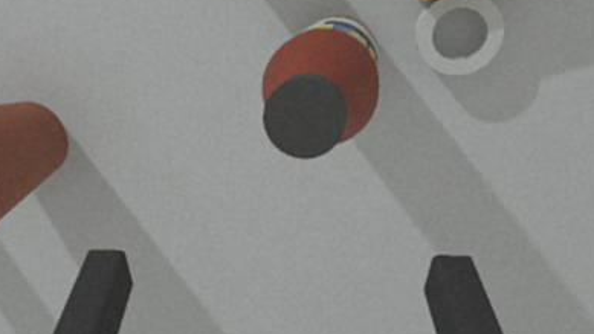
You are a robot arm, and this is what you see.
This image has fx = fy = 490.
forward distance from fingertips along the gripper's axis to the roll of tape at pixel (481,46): 20.2 centimeters.
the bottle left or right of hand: Right.
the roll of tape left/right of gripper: Right.
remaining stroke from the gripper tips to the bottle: 6.8 centimeters.
